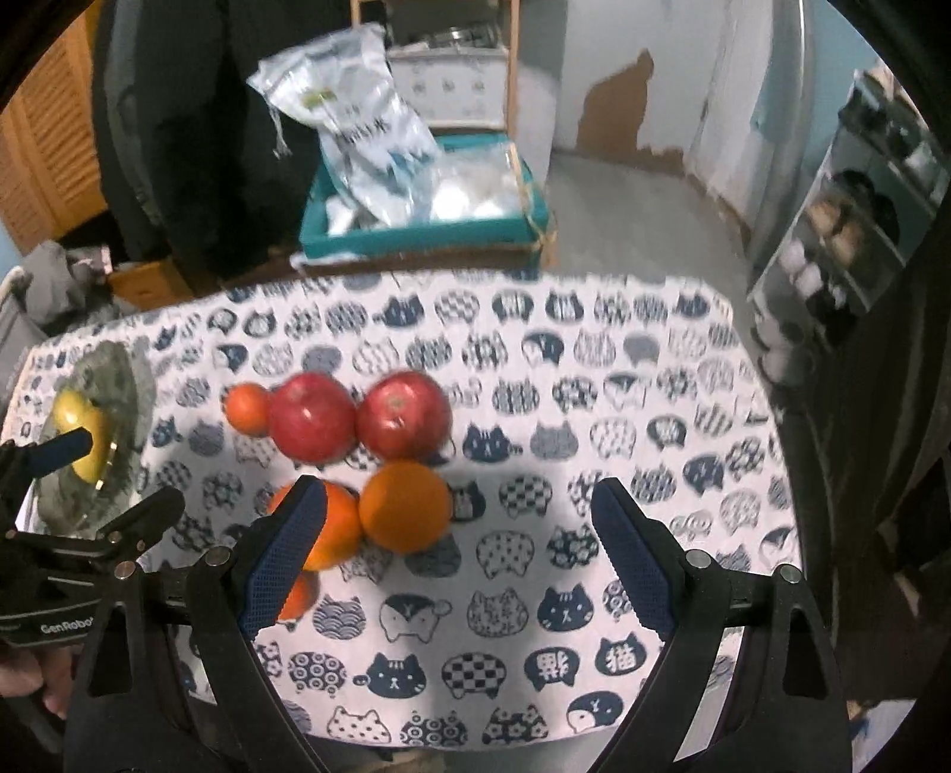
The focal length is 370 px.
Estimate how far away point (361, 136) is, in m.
0.43
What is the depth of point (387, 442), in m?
0.25
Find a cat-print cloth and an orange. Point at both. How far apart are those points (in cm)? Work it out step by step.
Cat-print cloth: at (506, 634), depth ≈ 20.6 cm
Orange: at (404, 503), depth ≈ 22.0 cm
Gap in the image plane ≈ 11.7 cm
Depth gap = 22.0 - 20.6 = 1.4 cm
Total distance = sqrt(gap in the image plane^2 + depth gap^2) = sqrt(11.7^2 + 1.4^2) = 11.8 cm
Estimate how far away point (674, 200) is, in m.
1.20
